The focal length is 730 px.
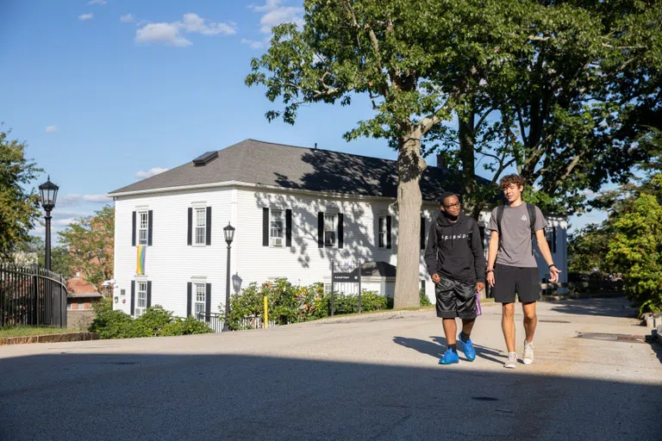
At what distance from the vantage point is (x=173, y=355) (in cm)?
989

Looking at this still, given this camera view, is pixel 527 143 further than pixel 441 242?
Yes

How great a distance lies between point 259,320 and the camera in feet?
91.6

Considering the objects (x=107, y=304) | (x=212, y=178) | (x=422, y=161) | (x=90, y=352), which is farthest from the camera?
(x=107, y=304)

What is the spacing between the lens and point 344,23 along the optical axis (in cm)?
2397

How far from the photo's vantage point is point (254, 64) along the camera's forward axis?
24891 millimetres

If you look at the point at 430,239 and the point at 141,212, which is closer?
the point at 430,239

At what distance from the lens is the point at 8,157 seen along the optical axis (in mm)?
22625

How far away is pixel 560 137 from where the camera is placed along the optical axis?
30609 mm

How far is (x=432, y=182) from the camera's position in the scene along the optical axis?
137ft

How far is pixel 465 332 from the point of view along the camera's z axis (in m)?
8.52

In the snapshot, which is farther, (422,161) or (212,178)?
(212,178)

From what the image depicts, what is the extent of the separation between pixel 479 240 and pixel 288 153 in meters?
28.8

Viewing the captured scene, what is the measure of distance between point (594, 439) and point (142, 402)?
3.45 m

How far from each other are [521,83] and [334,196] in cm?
1017

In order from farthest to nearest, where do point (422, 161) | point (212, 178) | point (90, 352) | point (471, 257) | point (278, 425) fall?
point (212, 178) > point (422, 161) > point (90, 352) > point (471, 257) > point (278, 425)

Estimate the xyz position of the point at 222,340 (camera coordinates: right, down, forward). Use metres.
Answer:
(-1.90, 2.11, 12.77)

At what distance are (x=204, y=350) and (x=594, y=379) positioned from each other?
556 cm

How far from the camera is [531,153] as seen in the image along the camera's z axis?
104 ft

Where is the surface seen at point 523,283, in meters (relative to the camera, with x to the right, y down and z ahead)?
(2.08, 0.68, 7.87)

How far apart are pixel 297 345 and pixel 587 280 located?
3870 centimetres

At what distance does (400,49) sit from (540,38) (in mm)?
5918

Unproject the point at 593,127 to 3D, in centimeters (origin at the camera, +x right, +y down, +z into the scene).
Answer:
(1085, -383, 3011)
